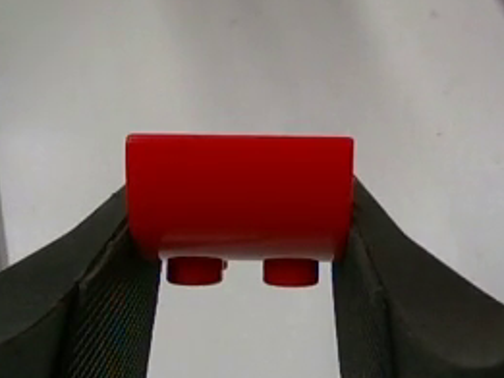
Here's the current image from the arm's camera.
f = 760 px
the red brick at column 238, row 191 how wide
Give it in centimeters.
1.8

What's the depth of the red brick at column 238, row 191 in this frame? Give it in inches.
4.1

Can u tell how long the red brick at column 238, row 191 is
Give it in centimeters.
3.1

